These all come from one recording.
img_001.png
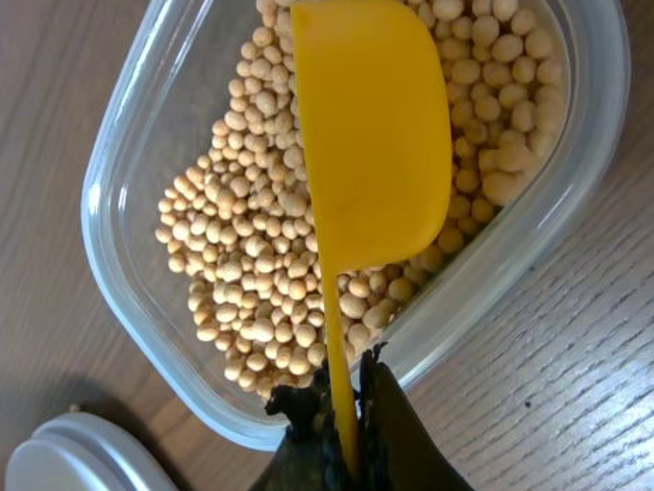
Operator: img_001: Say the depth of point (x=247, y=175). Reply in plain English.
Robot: The distance between the lens and point (x=247, y=175) is 6.6 inches.
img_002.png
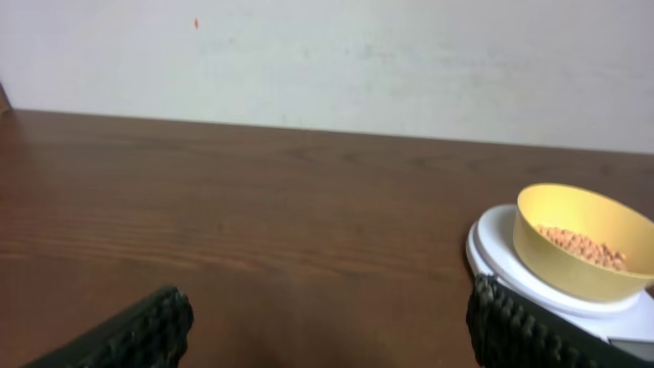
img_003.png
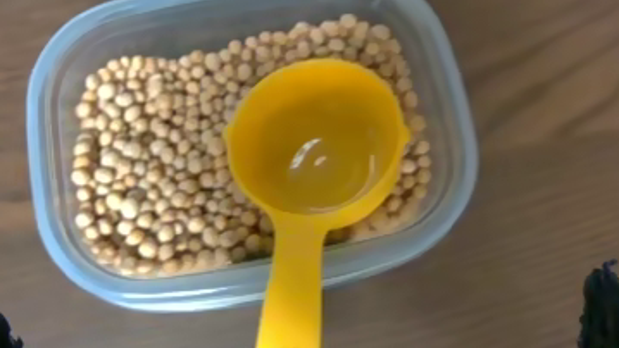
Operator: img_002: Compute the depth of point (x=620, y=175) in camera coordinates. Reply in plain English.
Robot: Point (x=620, y=175) appears at a camera distance of 22.2 inches.
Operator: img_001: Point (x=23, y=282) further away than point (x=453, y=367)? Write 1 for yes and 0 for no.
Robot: 1
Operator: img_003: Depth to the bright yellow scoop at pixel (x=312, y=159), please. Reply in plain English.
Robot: The bright yellow scoop at pixel (x=312, y=159) appears at a camera distance of 8.9 inches.
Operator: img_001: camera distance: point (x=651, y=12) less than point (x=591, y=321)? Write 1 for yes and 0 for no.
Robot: 1
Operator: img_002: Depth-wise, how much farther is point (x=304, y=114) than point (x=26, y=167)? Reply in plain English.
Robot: The additional distance from the camera to point (x=304, y=114), beyond point (x=26, y=167), is 6.7 inches.
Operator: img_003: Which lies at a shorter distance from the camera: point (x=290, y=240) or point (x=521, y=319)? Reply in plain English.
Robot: Looking at point (x=290, y=240) and point (x=521, y=319), the camera sits closer to point (x=290, y=240).
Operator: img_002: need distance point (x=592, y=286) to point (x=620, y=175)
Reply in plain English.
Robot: The distance from point (x=592, y=286) to point (x=620, y=175) is 17.6 inches.
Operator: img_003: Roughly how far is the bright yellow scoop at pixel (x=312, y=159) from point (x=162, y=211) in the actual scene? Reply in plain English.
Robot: As the crow flies, the bright yellow scoop at pixel (x=312, y=159) to point (x=162, y=211) is 2.4 inches.
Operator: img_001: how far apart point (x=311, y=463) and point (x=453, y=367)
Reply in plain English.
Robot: The actual distance between point (x=311, y=463) and point (x=453, y=367) is close to 5.1 inches.
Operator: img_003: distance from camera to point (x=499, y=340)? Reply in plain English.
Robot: Looking through the camera, point (x=499, y=340) is about 10.5 inches away.
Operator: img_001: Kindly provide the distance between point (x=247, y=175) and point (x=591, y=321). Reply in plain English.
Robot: The actual distance between point (x=247, y=175) and point (x=591, y=321) is close to 5.2 inches.
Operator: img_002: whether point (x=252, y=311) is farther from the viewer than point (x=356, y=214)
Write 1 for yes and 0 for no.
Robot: 0
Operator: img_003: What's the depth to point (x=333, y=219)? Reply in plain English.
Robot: The camera is separated from point (x=333, y=219) by 7.7 inches.
